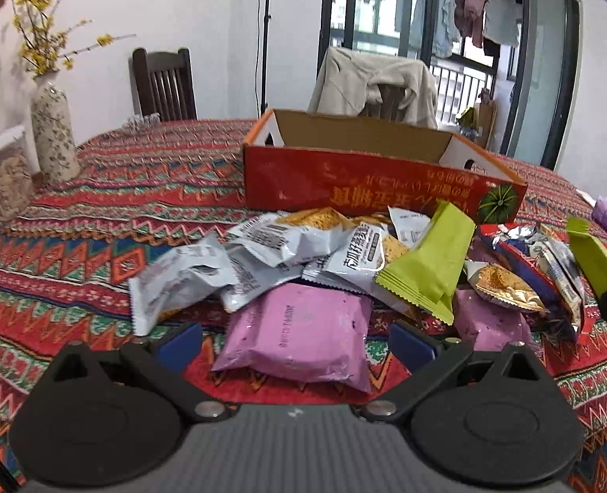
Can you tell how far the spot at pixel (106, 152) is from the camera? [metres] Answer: 0.476 metres
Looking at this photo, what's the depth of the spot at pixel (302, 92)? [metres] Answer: 1.738 metres
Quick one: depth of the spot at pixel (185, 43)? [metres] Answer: 0.962 metres
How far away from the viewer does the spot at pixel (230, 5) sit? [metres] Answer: 1.351 metres
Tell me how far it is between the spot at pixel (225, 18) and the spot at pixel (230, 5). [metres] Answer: 0.134 metres
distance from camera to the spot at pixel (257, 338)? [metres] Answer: 0.153 metres
